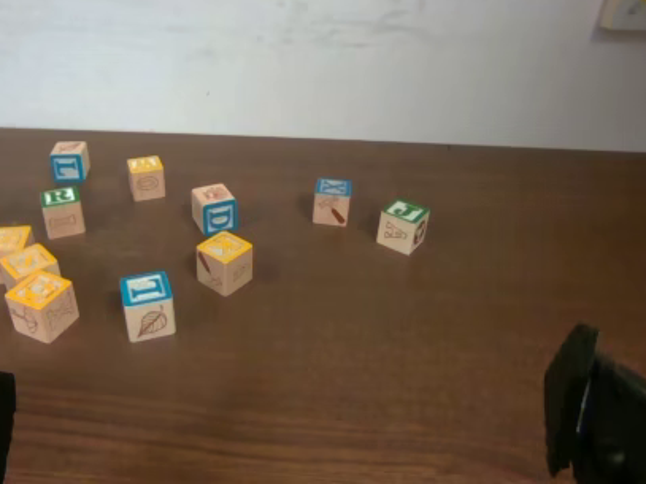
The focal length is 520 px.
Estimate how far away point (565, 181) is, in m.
0.54
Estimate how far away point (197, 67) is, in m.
0.59
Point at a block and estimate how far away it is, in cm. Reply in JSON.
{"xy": [146, 291], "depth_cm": 32.9}
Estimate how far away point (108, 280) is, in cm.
38.8
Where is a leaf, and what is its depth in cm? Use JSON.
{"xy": [153, 322], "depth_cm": 33.1}
